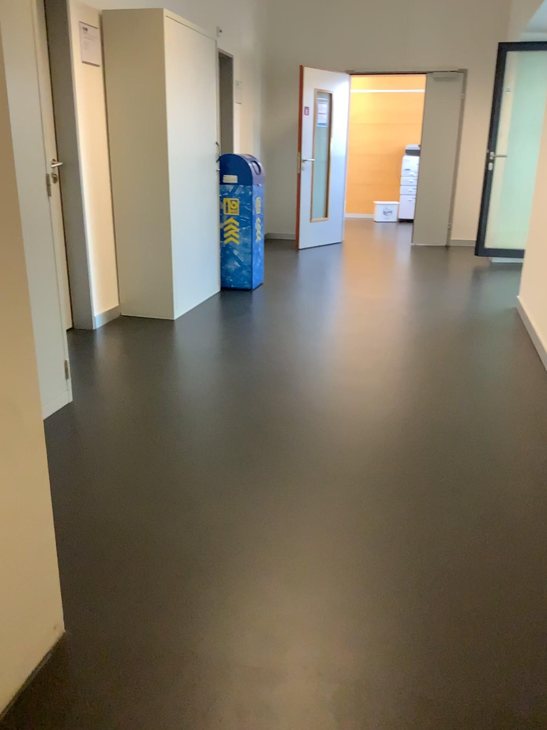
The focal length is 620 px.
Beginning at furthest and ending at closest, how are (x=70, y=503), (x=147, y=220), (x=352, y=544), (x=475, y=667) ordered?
(x=147, y=220) → (x=70, y=503) → (x=352, y=544) → (x=475, y=667)

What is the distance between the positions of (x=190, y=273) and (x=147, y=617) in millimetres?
3187

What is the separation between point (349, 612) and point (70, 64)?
341cm

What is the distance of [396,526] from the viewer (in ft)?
6.40

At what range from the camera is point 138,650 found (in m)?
1.45

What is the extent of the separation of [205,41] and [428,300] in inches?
98.2

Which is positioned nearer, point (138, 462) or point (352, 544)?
point (352, 544)

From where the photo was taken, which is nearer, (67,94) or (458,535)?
(458,535)

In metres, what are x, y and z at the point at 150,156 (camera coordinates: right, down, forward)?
(-0.79, -1.33, 3.96)

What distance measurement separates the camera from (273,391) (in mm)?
3009

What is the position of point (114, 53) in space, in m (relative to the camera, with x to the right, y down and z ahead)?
(-0.98, -1.92, 3.83)

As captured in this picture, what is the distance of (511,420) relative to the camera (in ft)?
8.95

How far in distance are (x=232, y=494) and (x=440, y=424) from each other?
41.6 inches

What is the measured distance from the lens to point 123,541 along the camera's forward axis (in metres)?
1.84

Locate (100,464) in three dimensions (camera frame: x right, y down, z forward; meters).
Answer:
(-0.63, 0.36, 2.29)

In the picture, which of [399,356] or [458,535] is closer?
[458,535]

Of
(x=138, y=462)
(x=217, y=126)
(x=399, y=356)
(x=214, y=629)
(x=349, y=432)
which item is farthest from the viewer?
(x=217, y=126)

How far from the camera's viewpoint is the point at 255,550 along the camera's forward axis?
1.82m

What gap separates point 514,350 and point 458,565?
2.23m

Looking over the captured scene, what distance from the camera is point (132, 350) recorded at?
360cm

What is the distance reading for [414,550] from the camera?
6.02 feet

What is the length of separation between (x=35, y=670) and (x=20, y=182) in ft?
3.37

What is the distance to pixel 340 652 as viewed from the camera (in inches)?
57.4
